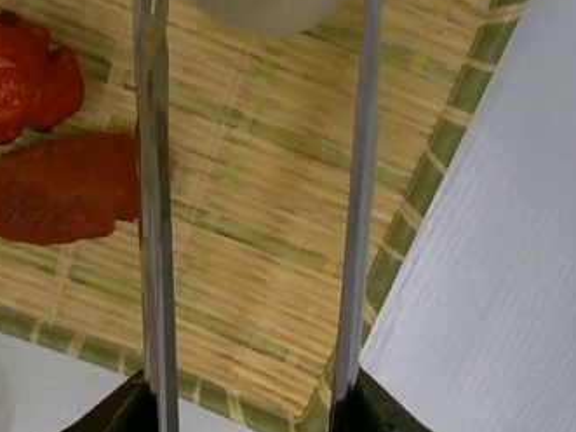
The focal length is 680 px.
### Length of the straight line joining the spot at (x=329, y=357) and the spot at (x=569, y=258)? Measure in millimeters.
88 mm.

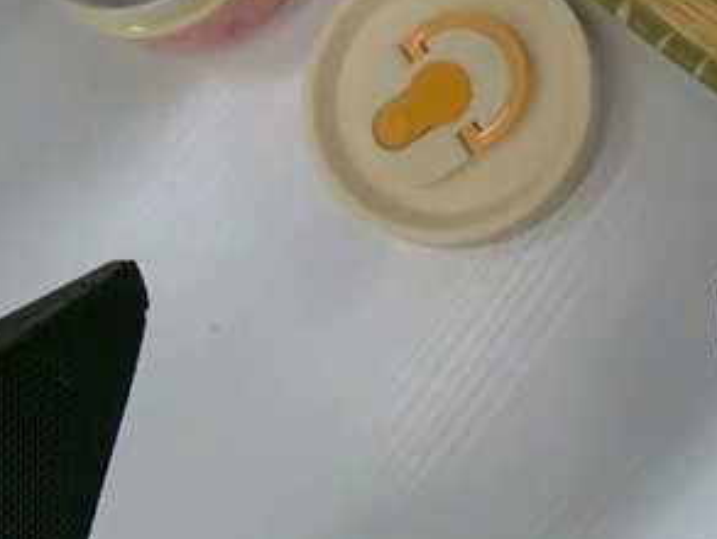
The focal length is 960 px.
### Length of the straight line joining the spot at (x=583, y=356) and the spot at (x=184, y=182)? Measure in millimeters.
183 mm.

